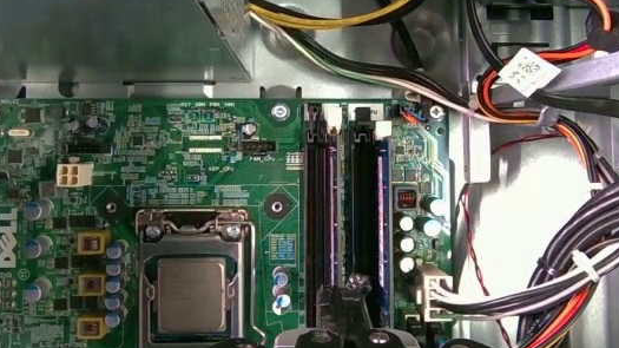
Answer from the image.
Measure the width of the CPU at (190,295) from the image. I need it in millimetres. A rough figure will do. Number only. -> 30
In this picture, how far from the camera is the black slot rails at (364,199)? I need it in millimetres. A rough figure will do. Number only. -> 206
